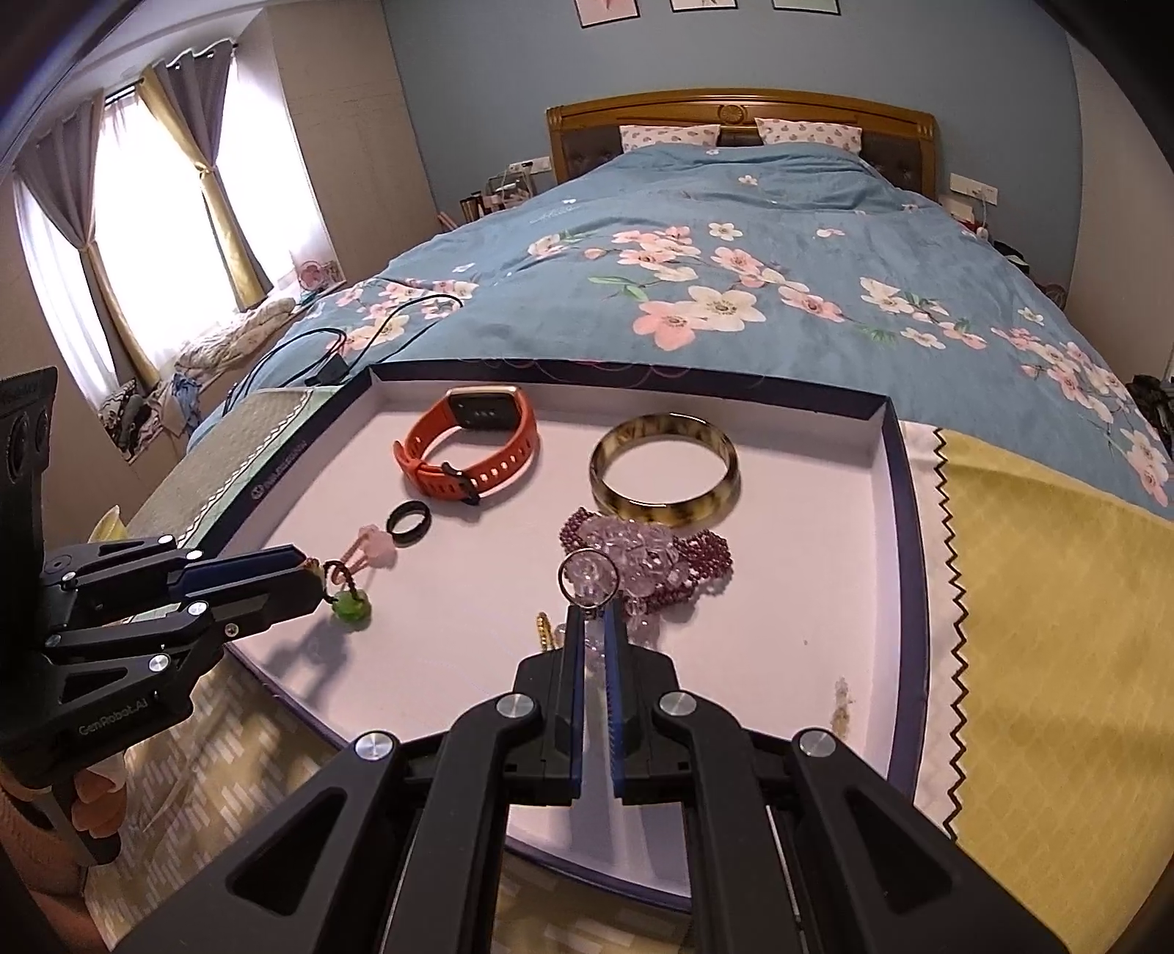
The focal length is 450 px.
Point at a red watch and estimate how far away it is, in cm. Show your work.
Pixel: (491, 405)
Edges: (417, 487), (524, 395)
Apparent size = sqrt((524 - 417)^2 + (487 - 395)^2) = 141 px
Actual size ≈ 6.6 cm
Distance from the camera = focal length * actual size / apparent size = 450 * 6.6 / 141 = 21.1 cm
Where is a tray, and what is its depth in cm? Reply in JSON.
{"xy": [817, 624], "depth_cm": 13.2}
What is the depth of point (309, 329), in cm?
78.2
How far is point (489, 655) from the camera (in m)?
0.15
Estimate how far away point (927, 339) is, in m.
0.40
